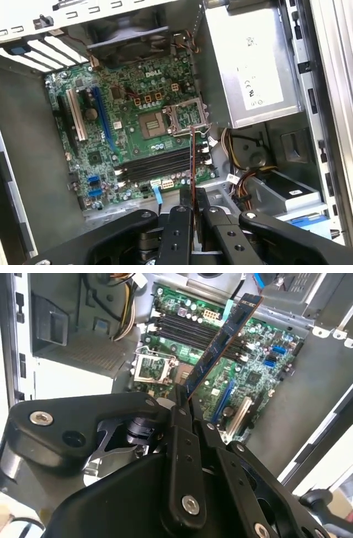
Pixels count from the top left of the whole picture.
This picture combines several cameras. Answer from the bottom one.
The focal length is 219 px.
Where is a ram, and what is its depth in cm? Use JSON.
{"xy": [223, 339], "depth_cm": 13.8}
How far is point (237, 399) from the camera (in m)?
0.40
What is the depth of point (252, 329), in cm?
32.9
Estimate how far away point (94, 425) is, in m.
0.08
